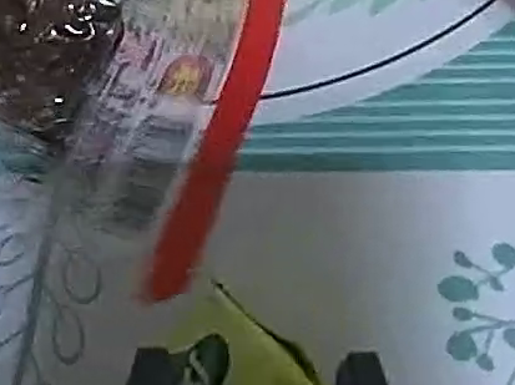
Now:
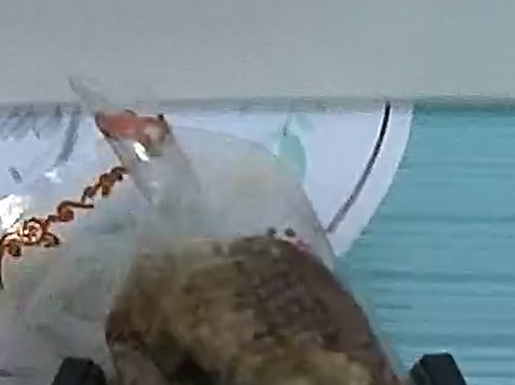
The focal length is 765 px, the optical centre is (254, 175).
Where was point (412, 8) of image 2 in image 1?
out of view
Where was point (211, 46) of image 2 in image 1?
out of view
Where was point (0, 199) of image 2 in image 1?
out of view
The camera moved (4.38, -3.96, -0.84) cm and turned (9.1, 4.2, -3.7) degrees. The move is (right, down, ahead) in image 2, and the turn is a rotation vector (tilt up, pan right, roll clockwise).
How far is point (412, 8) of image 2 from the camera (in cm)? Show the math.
Match in image 1: out of view, so can't triangulate
Depth ~ 17.2 cm
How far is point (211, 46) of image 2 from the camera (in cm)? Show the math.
Match in image 1: out of view, so can't triangulate
Depth ~ 19.4 cm
